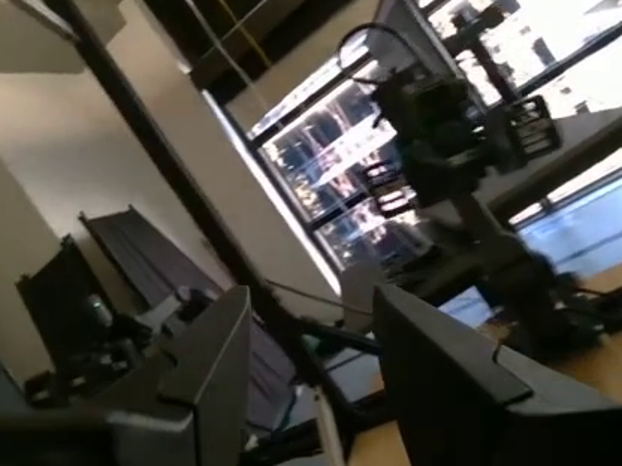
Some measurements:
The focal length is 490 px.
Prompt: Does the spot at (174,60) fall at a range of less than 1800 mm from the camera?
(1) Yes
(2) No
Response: 2

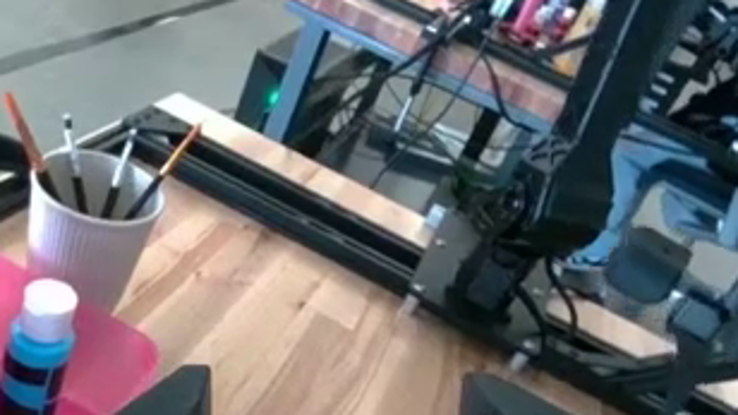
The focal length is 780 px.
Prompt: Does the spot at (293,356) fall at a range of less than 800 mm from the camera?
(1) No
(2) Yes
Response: 2

